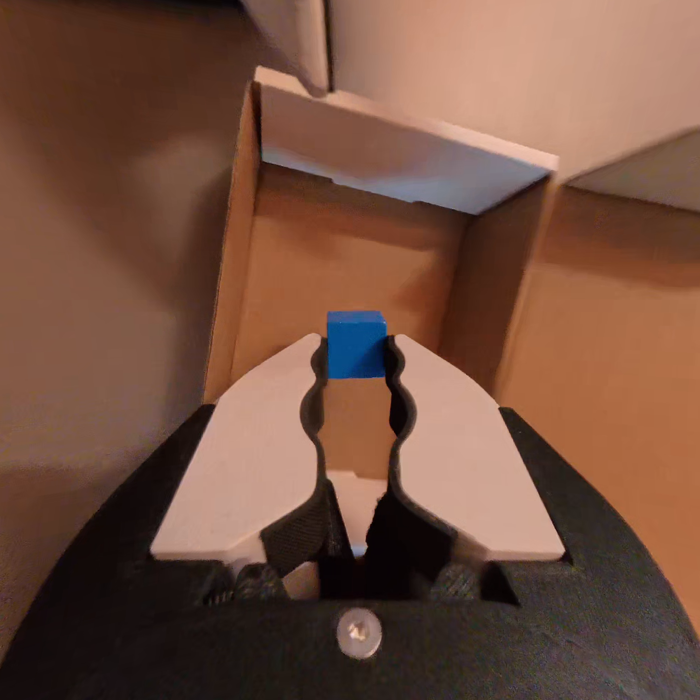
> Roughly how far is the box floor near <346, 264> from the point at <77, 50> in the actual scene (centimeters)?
13 centimeters
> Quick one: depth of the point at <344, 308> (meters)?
0.19 meters
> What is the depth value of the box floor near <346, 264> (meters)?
0.18 meters
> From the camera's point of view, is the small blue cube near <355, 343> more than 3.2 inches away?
Yep
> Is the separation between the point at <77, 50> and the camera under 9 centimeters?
Nope
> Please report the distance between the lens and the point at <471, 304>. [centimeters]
17 centimeters
